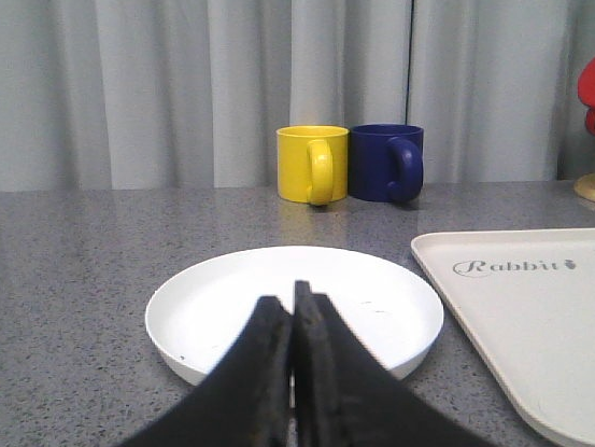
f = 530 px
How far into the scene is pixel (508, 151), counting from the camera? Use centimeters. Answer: around 70.3 cm
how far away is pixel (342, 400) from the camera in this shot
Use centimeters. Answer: around 7.3 cm
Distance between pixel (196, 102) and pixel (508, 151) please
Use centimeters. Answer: around 42.1 cm
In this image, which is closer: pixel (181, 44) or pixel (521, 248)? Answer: pixel (521, 248)
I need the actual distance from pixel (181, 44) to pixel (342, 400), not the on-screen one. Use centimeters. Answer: around 68.7 cm
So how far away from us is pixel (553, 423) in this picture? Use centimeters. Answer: around 24.1 cm
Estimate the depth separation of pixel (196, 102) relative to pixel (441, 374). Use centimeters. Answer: around 41.0 cm
